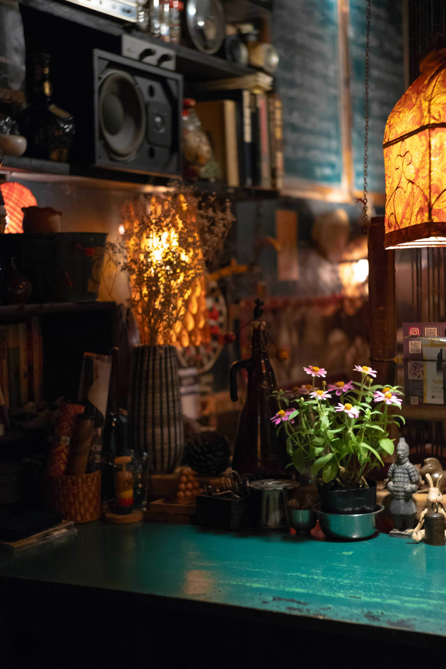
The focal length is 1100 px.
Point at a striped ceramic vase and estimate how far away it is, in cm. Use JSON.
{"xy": [156, 406], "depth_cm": 210.7}
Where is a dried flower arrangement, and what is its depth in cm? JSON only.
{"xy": [167, 255], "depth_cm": 212.2}
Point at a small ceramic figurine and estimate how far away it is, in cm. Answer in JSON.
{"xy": [403, 488], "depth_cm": 183.3}
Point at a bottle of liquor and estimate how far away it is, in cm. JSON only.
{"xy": [259, 412], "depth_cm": 200.5}
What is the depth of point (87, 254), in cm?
206.3
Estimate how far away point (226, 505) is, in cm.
190.7
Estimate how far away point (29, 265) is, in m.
2.03
